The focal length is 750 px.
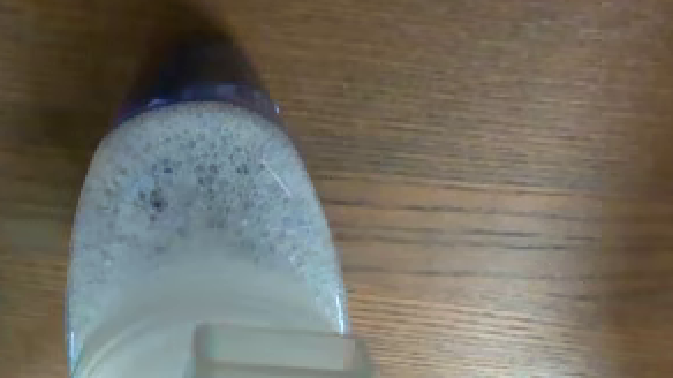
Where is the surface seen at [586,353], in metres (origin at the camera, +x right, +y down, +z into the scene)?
(0.081, 0.054, 0.253)

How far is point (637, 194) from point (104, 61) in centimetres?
16.0

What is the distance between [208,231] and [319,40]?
93 mm

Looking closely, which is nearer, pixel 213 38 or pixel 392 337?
pixel 213 38

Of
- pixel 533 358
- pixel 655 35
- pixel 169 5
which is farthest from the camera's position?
pixel 533 358

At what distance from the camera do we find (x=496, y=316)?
24.4 cm

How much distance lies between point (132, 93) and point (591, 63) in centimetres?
12.8

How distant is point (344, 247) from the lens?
22.8cm

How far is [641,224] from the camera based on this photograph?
0.790ft

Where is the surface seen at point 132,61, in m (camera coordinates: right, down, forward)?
(-0.056, -0.035, 0.202)

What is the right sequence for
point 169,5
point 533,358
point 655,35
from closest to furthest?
1. point 169,5
2. point 655,35
3. point 533,358

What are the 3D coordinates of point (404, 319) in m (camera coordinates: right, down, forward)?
(0.021, 0.041, 0.239)

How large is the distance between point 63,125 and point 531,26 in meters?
0.132

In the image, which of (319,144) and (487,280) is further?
(487,280)

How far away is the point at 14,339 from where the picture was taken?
0.723ft

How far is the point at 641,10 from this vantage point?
0.220m

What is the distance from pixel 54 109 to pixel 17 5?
2.9 centimetres

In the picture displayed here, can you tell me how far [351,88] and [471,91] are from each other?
0.111ft

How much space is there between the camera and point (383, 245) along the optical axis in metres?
0.230

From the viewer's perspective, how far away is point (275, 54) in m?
0.208

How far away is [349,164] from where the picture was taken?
221 millimetres

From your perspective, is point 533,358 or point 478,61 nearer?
point 478,61

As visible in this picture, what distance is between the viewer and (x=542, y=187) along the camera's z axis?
0.761ft
